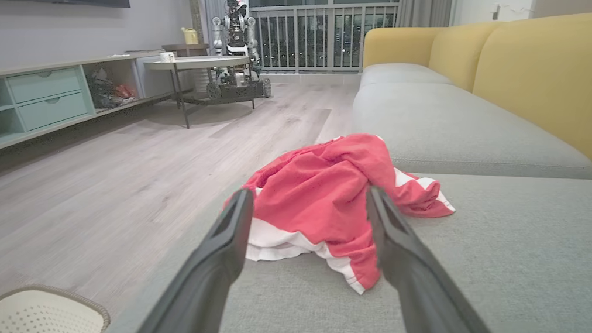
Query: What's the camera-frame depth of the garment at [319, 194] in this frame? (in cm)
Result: 31.7
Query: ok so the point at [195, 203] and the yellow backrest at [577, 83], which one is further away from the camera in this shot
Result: point at [195, 203]
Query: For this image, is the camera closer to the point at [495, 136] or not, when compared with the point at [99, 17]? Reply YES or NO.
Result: YES
